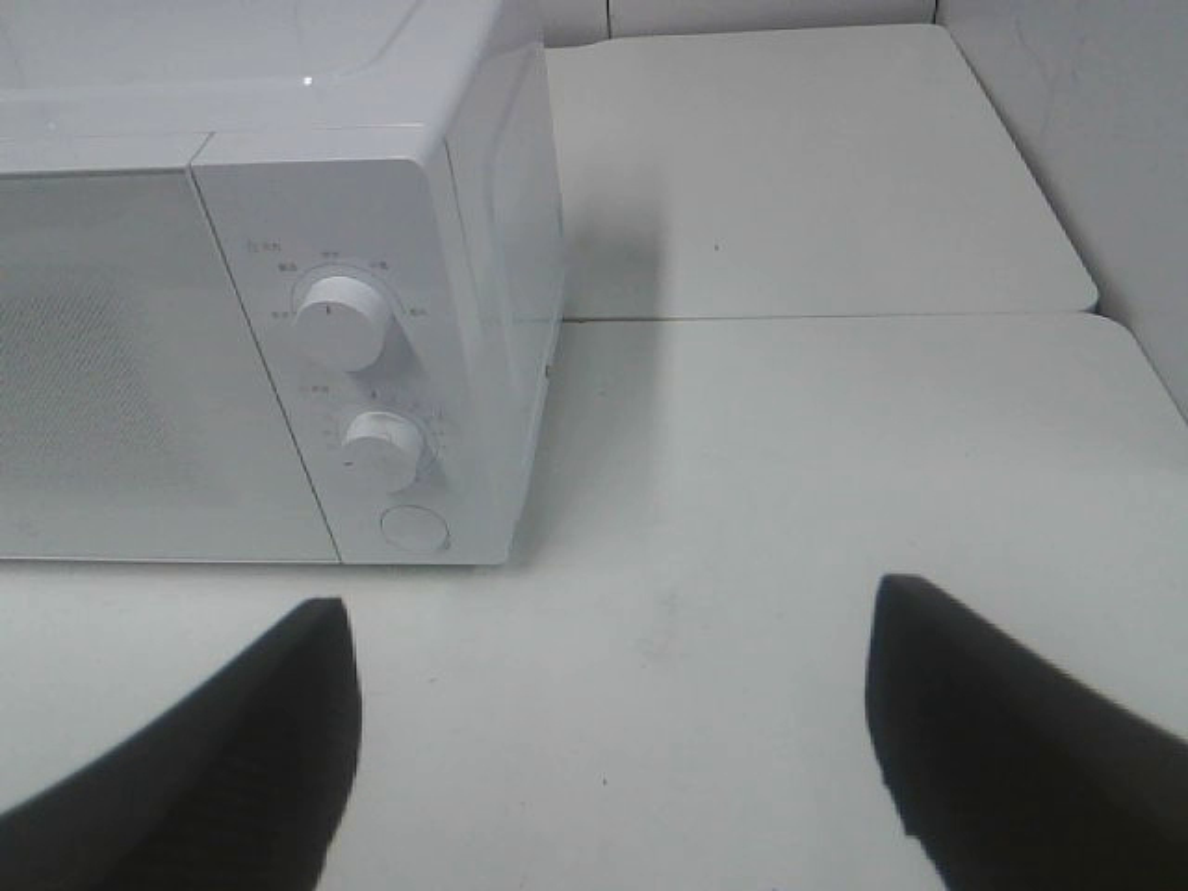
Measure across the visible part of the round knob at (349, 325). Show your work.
Physical size ≈ 3.4 cm
Opposite edges: (297, 308), (385, 337)
Apparent size = √((385 − 297)² + (337 − 308)²) = 93 px
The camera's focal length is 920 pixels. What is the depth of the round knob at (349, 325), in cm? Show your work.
Depth = focal length × physical size / apparent size = 920 × 3.4 / 93 = 33.6 cm
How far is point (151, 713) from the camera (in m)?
0.080
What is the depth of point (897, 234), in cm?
68.9
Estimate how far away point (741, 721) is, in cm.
42.1
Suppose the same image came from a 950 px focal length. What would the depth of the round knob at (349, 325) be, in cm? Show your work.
Depth = focal length × physical size / apparent size = 950 × 3.4 / 93 = 34.7 cm
